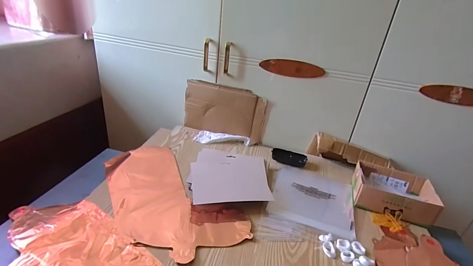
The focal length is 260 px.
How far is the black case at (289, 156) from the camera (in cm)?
81.6
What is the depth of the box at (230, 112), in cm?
88.0
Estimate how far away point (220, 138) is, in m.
0.856
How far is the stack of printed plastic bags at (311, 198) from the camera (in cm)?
67.3
